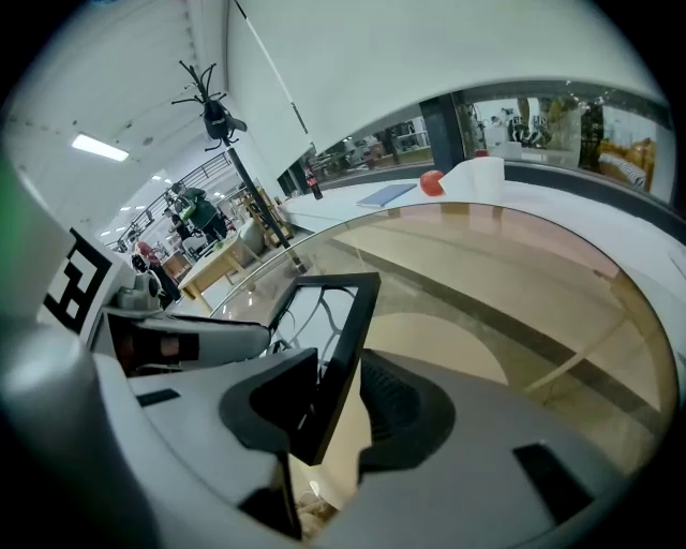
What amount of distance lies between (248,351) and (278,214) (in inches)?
99.83

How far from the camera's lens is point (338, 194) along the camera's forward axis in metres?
1.017

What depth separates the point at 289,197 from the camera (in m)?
2.393

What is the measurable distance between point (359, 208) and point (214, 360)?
0.656m

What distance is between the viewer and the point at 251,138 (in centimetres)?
186.7

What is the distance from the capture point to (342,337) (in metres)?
0.116

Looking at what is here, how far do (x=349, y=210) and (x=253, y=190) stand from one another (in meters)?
0.703

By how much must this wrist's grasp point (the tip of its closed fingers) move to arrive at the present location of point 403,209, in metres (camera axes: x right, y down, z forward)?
(0.129, -0.175, 0.187)

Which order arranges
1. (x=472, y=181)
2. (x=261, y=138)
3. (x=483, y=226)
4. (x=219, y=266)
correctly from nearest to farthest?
(x=483, y=226)
(x=472, y=181)
(x=219, y=266)
(x=261, y=138)

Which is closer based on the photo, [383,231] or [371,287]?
[371,287]

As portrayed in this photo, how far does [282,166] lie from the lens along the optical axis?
1.648 m

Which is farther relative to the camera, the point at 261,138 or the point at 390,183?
the point at 261,138

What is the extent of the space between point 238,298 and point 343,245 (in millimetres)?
254

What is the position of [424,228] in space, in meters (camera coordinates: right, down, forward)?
(0.154, -0.080, 0.273)

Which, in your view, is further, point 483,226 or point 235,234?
point 235,234

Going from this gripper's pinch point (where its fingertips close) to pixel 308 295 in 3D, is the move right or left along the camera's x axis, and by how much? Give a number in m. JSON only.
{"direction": "left", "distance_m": 0.025}

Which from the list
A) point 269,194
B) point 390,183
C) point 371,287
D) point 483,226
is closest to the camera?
point 371,287

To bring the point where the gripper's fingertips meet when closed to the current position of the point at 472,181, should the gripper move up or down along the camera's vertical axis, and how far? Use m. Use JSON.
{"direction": "up", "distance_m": 0.276}

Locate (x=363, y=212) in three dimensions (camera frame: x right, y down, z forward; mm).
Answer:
(92, -240, 629)

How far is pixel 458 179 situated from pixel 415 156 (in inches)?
19.27

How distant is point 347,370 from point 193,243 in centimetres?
338.8

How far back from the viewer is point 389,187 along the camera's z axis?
658mm

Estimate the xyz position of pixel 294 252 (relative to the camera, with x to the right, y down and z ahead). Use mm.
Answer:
(-105, -44, 354)

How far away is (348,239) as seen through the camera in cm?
35.5

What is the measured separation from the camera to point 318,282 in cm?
16.2

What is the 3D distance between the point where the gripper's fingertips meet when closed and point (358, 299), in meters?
0.045

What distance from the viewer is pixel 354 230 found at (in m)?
0.349
